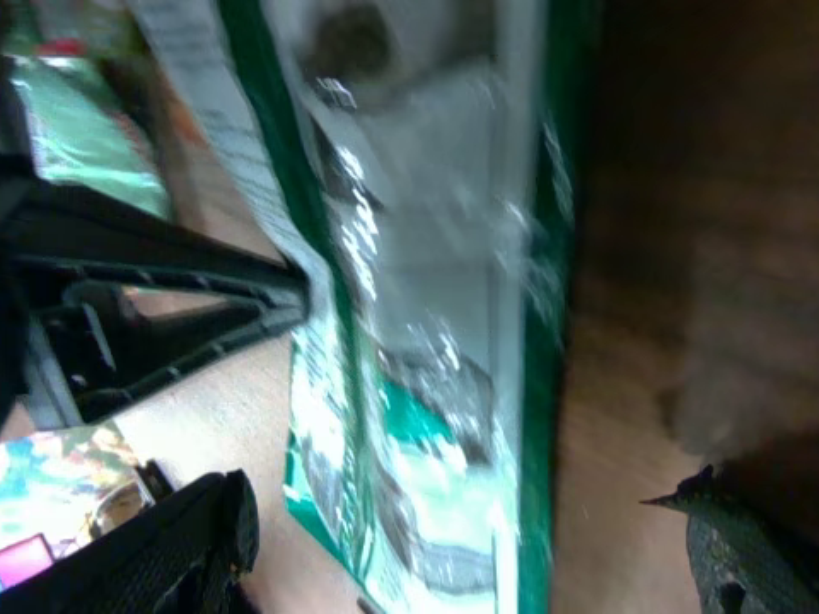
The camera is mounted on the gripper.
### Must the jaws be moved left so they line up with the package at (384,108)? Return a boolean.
true

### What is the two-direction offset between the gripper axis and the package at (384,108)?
11 millimeters to the left / 63 millimeters up

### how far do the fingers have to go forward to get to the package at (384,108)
approximately 16 millimeters

